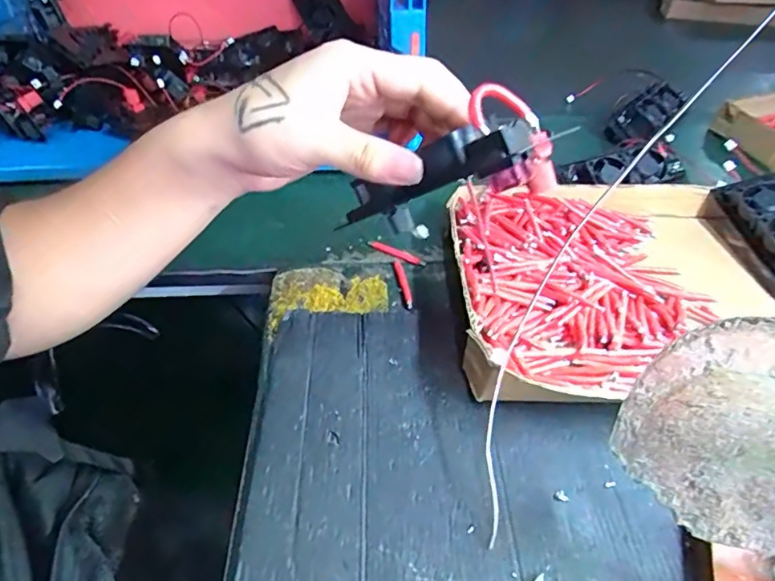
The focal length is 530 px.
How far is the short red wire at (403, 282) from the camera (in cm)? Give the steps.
Edge pixels: (396, 260), (411, 309)
Actual span ≈ 4.2 cm
Span in pixels = √((411 - 396)² + (309 - 260)²) = 51 px
Depth = focal length × actual span / span in pixels = 530 × 4.2 / 51 = 43.6 cm
